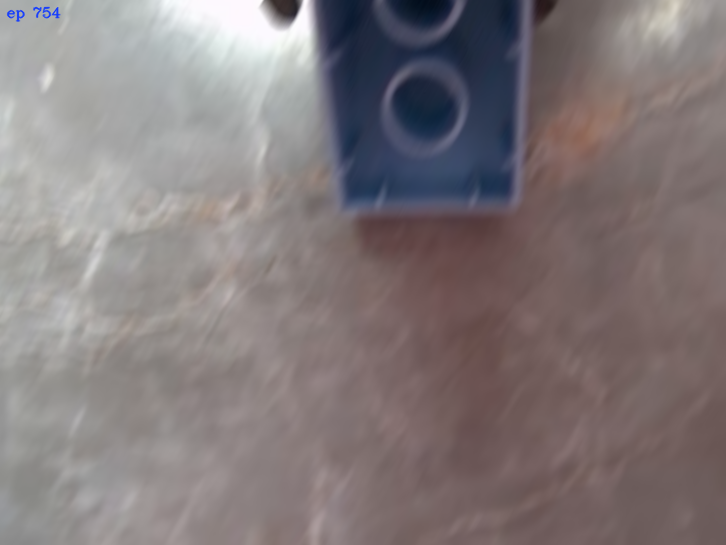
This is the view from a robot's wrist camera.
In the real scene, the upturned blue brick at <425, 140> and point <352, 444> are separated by 50 mm, point to point.
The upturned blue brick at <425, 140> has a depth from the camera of 86 mm.
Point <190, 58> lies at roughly 114 mm from the camera.
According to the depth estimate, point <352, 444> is 95 mm from the camera.
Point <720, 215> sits 90 mm from the camera.
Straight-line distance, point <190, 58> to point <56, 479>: 80 mm.
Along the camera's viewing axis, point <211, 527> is 97 mm out.
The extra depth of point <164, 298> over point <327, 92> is 23 mm.
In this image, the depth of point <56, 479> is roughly 104 mm.
